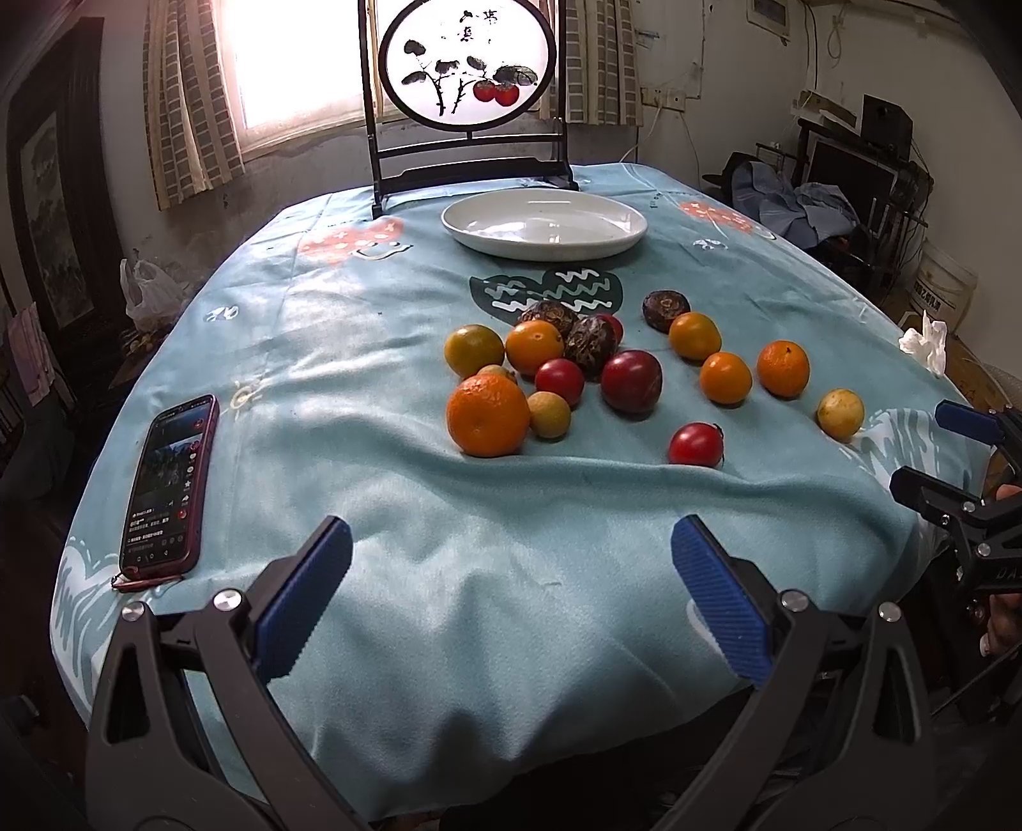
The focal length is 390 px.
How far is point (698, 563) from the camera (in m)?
0.091
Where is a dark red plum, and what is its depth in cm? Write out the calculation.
Position in the image: (631, 381)
Edges: (631, 349), (631, 417)
Size in pixels = 417 - 349 = 68 px
Actual size ≈ 4.1 cm
Distance = focal length × actual size / size in pixels = 390 × 4.1 / 68 = 23.5 cm
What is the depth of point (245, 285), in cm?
39.9
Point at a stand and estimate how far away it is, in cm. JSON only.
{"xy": [467, 96], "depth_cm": 52.3}
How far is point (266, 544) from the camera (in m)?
0.179
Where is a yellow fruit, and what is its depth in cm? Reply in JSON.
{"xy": [840, 414], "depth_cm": 20.2}
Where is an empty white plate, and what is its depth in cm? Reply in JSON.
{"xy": [545, 224], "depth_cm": 48.5}
